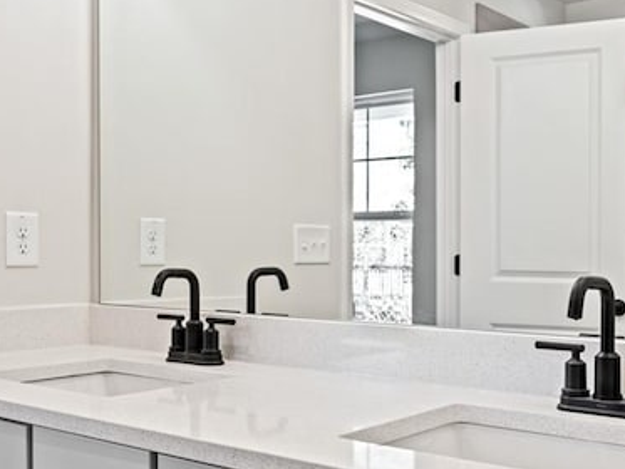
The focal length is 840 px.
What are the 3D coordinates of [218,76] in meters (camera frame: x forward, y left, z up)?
(2.07, 0.22, 0.38)

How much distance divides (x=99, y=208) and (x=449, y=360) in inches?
42.8

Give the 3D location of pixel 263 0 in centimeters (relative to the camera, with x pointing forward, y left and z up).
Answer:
(196, 11, 53)

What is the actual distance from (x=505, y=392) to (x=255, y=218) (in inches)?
30.8

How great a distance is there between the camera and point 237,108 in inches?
79.6

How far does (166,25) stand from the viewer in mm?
2192

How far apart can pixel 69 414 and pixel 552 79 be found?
3.10 feet

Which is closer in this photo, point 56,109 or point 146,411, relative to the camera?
point 146,411

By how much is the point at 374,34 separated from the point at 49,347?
3.59 feet

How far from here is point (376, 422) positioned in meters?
1.19

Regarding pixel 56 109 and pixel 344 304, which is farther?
pixel 56 109

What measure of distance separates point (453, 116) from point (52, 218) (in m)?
1.09

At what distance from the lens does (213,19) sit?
2.10 metres

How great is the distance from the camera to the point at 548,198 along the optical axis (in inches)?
55.1

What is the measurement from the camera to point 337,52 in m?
1.74

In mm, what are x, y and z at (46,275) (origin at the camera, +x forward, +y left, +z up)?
(2103, 644, -101)

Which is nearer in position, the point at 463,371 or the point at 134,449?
the point at 134,449

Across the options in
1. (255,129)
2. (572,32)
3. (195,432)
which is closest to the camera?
(195,432)

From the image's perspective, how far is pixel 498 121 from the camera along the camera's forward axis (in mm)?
1466

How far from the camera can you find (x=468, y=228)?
58.7 inches

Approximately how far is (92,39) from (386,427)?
4.78 ft

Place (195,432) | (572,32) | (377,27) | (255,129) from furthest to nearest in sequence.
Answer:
(255,129), (377,27), (572,32), (195,432)

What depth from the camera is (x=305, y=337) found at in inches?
68.9
